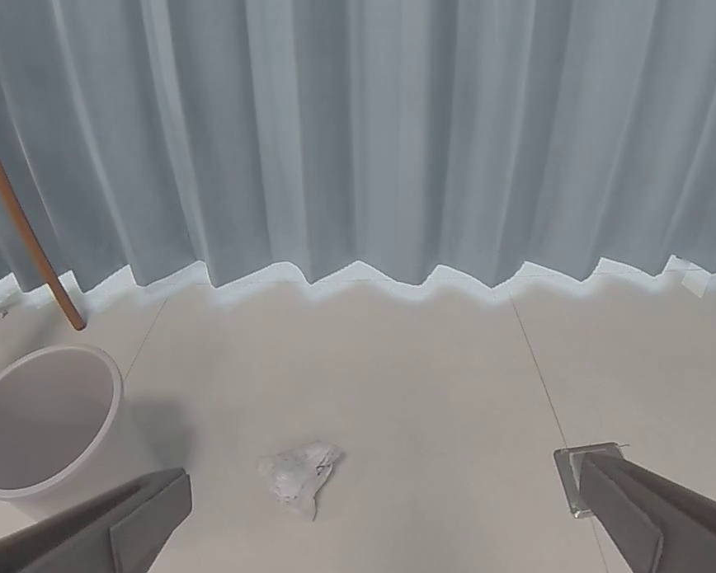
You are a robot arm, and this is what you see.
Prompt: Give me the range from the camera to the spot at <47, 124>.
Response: 28.8 inches

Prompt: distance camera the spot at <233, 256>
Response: 36.2 inches

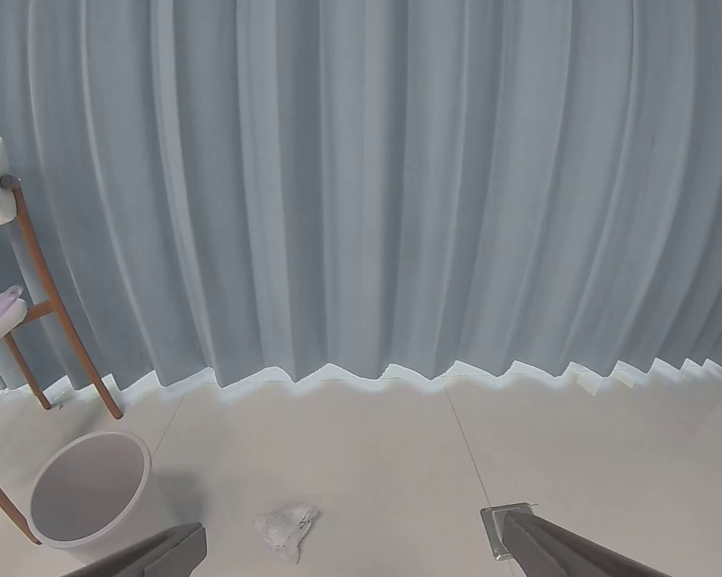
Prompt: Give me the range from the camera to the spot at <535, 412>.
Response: 29.7 inches

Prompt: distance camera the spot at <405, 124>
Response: 26.3 inches

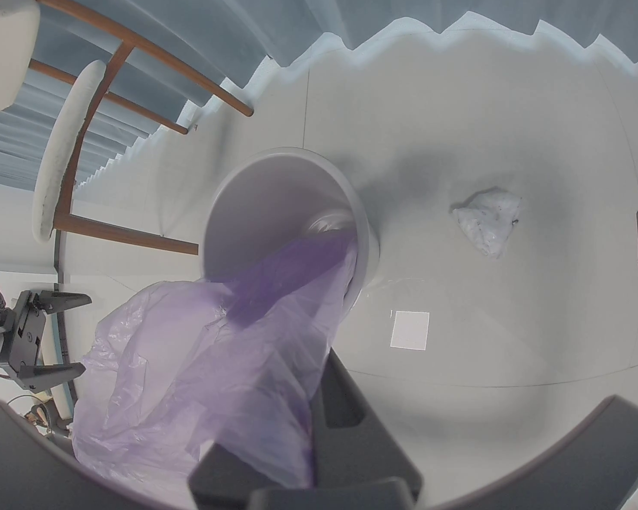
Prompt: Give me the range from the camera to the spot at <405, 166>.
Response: 15.6 inches

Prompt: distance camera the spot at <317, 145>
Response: 18.6 inches

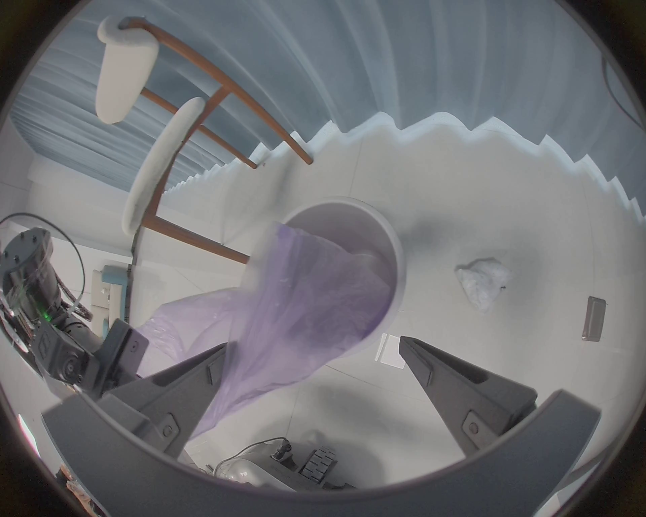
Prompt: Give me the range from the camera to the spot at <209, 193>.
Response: 37.1 inches

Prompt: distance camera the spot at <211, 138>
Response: 21.2 inches

